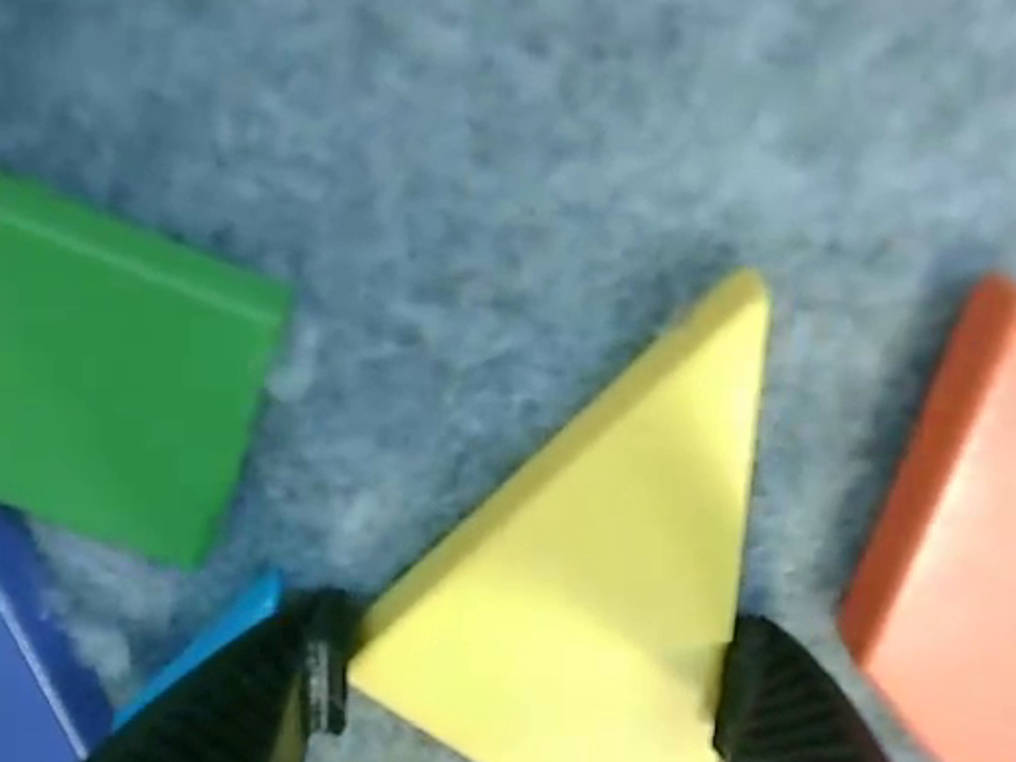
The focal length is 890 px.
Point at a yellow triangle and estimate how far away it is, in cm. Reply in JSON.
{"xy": [553, 638], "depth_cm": 10.9}
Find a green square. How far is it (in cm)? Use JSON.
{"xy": [88, 363], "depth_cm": 9.3}
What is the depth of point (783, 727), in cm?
9.4
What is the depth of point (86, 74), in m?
0.09
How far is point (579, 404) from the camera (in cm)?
10.4
